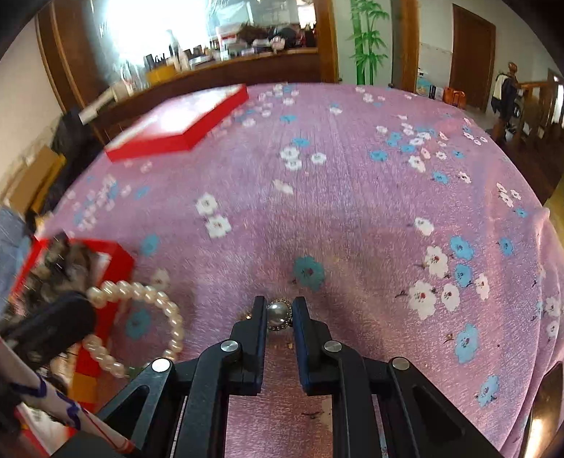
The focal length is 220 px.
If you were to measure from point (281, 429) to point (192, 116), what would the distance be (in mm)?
403

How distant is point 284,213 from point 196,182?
0.118 metres

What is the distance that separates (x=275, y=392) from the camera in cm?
10.1

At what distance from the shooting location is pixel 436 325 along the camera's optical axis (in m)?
0.111

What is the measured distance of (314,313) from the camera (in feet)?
0.430

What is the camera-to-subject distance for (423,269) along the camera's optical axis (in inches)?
5.46

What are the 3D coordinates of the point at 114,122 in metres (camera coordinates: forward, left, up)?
(0.746, 0.789, 0.530)

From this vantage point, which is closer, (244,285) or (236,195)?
(244,285)

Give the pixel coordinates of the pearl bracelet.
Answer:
(136, 322)

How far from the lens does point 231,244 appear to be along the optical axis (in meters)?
0.174

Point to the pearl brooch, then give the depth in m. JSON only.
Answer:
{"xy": [280, 315], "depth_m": 0.123}

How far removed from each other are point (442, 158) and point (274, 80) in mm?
552

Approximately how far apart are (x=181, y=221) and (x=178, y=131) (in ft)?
0.542

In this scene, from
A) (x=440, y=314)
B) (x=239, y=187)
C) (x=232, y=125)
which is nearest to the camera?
(x=440, y=314)

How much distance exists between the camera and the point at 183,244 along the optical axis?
0.180m

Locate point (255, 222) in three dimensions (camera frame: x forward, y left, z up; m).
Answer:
(0.186, 0.022, 0.005)

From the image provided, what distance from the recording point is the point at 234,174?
0.778 feet

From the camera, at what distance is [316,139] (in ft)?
0.880

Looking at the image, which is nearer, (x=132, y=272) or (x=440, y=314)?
(x=440, y=314)
